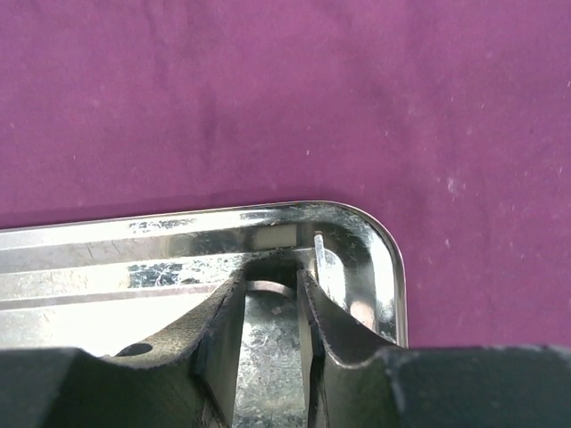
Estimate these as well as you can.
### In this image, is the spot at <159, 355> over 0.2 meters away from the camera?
No.

